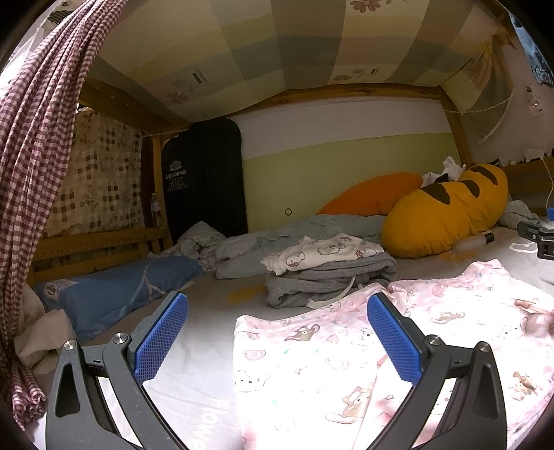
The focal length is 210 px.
is the camera less than 0.4 metres away from the pink printed pants at (329, 363) Yes
i need the depth for the spot at (300, 348)
Report lengths in m. Just the number. 0.239
What is the distance between the spot at (198, 254) and the spot at (300, 348), measured point to point (m)? Just the number. 0.828
Let me know the depth of the spot at (326, 185). Report lengths in m. Just the number. 1.097
For the spot at (256, 63) and the spot at (444, 226), which is farther from the camera? spot at (256, 63)
Depth estimate for the spot at (198, 254), please. Report lengths in m. Just the number. 0.963
Tell me the distance between the spot at (444, 226) and the pink printed pants at (329, 363). Report lengths in m. Just the number. 0.509
In this picture, how far from the camera is the spot at (247, 121) (m)? Just the number. 1.101
